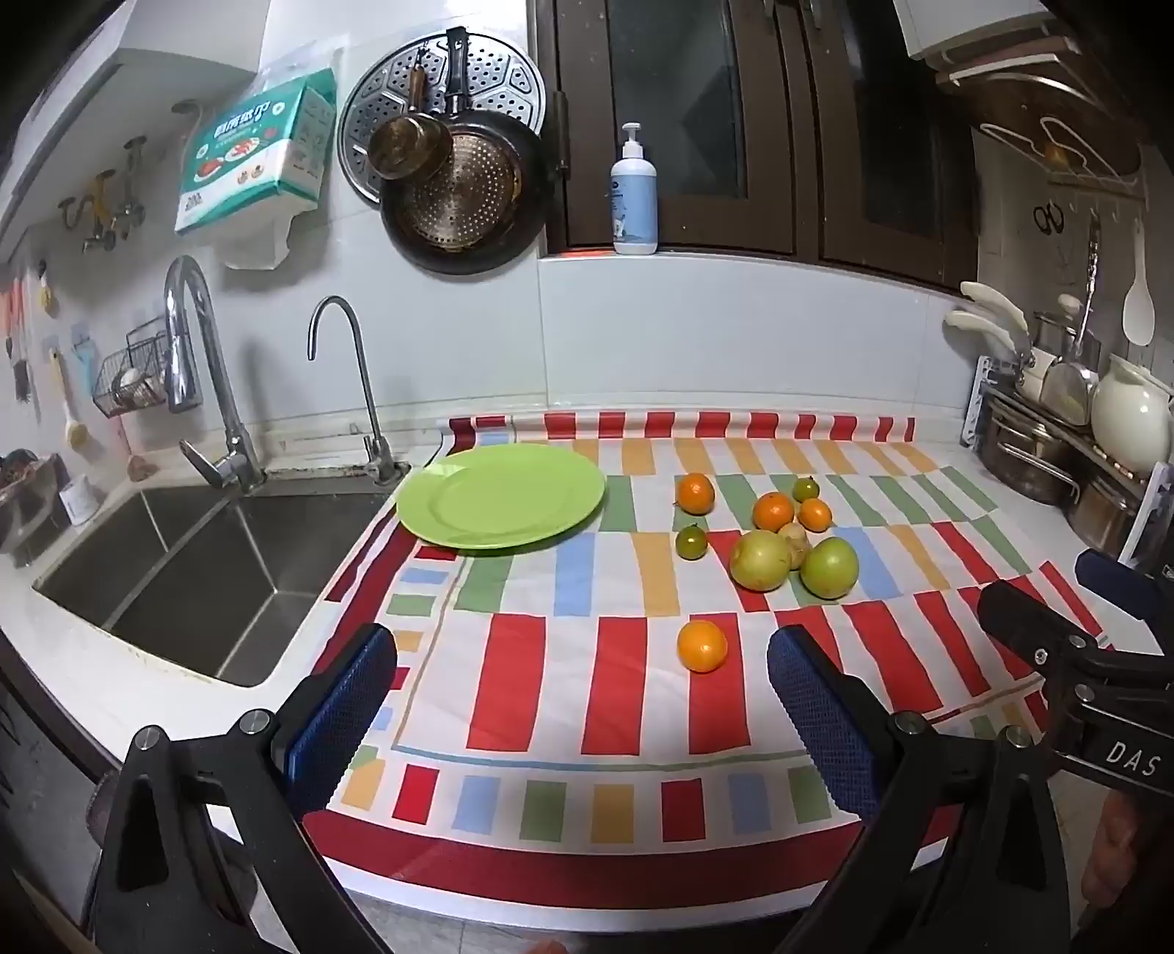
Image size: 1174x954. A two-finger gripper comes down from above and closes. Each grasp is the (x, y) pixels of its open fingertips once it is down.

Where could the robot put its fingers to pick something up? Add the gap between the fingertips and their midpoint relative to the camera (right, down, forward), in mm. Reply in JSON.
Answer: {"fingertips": [[667, 503], [722, 503]], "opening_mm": 57, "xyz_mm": [115, 4, 446]}

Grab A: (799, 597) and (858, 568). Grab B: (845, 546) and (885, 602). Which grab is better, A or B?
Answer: A

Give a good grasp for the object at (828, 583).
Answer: [[795, 588], [863, 577]]

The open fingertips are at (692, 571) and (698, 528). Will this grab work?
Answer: Yes

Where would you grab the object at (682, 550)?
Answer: [[664, 546], [717, 552]]

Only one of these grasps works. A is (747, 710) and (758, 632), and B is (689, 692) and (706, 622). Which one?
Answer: B

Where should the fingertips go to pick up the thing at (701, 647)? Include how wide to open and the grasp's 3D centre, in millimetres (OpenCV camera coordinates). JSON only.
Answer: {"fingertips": [[660, 649], [740, 663]], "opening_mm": 55, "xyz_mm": [80, 106, 283]}

